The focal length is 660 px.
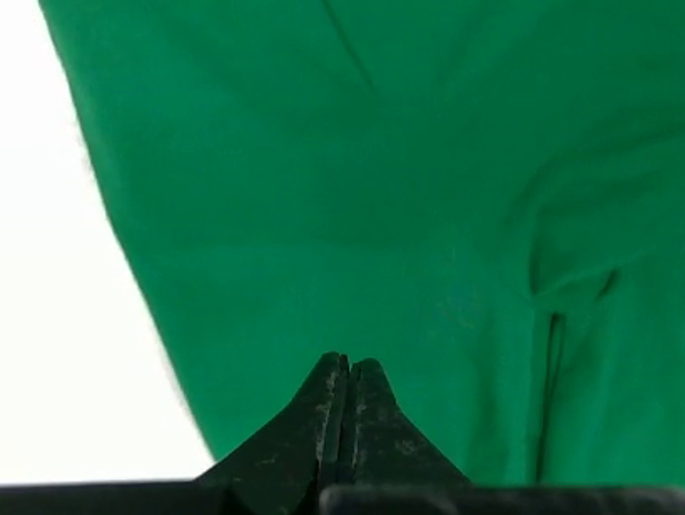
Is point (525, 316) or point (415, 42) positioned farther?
point (525, 316)

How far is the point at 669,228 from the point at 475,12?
0.10m

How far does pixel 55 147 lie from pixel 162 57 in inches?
1.40

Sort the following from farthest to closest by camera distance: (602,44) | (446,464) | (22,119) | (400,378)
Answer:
(400,378), (602,44), (22,119), (446,464)

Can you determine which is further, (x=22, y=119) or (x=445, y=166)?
(x=445, y=166)

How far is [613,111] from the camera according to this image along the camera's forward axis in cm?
19.4

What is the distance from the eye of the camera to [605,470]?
251mm

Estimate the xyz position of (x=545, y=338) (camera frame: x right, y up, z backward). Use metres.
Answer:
(0.071, -0.028, -0.223)

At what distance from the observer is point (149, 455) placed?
0.702ft

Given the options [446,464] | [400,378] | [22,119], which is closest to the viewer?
[446,464]

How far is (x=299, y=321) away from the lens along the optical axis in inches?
8.02

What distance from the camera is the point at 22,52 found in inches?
6.29

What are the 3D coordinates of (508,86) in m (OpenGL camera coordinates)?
(0.048, 0.049, -0.188)

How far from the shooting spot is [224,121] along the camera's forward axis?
0.17 meters

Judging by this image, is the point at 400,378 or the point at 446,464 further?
the point at 400,378

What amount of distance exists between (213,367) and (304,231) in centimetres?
5.2

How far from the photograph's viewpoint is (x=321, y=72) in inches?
6.85

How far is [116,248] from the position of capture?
18.4 centimetres

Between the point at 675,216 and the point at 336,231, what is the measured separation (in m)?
0.11

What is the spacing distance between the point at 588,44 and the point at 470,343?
0.10 m

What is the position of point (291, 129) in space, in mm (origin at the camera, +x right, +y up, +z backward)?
(-14, 34, -179)

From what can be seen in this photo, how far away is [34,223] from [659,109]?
18.2 cm

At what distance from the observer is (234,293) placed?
7.74 inches
